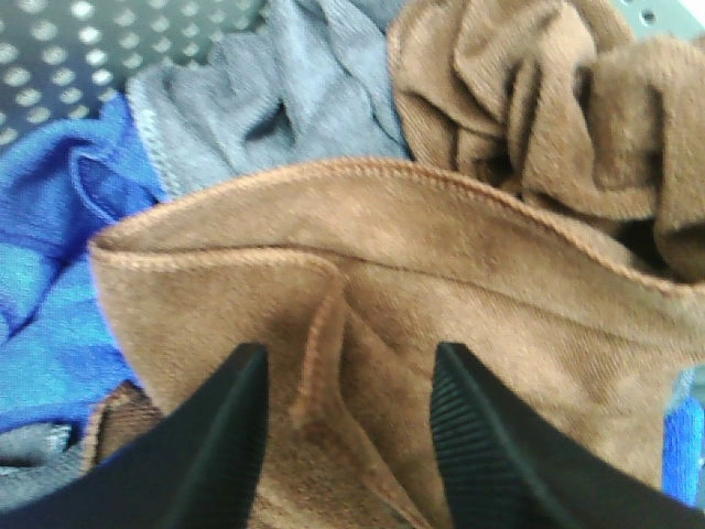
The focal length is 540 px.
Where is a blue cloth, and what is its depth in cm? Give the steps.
Position in the image: (77, 175)
Opposite edges: (82, 120), (82, 424)
Apparent span = 424 − 120 = 304 px
Physical span ≈ 9.3 cm
Depth = focal length × physical span ÷ apparent span = 540 × 9.3 ÷ 304 = 16.5 cm
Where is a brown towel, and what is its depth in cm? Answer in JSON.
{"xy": [348, 265], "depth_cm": 17.2}
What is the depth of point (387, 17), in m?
0.201
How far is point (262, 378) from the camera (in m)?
0.121
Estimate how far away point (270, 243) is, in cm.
16.2
